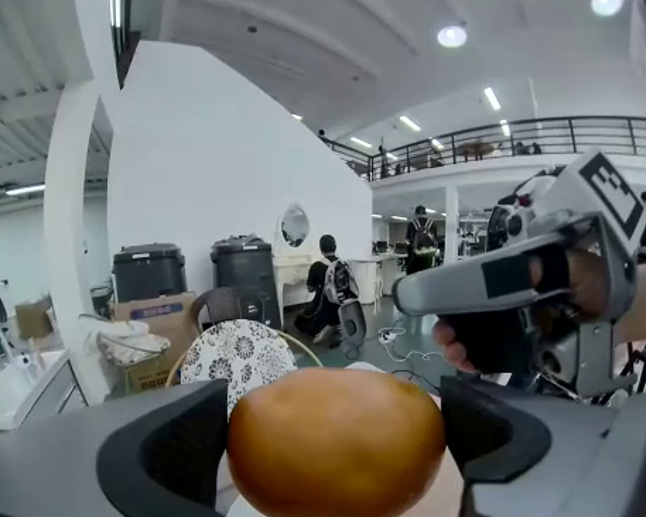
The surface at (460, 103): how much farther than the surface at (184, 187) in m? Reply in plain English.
Measured from the camera, the surface at (460, 103) sits behind the surface at (184, 187) by 2.7 m.
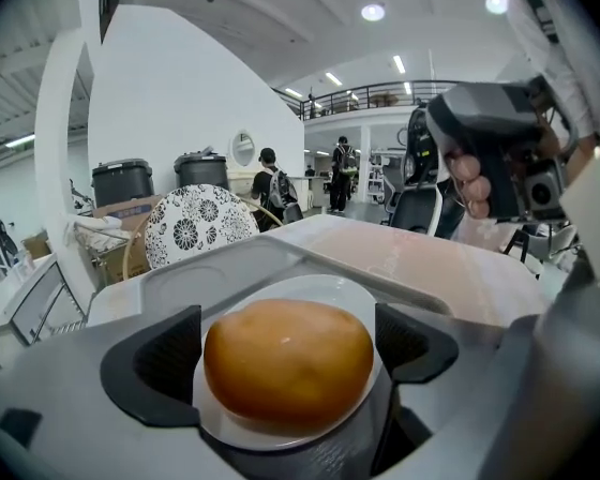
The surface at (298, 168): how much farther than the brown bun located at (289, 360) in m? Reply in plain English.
Measured from the camera, the surface at (298, 168) sits behind the brown bun located at (289, 360) by 3.4 m.
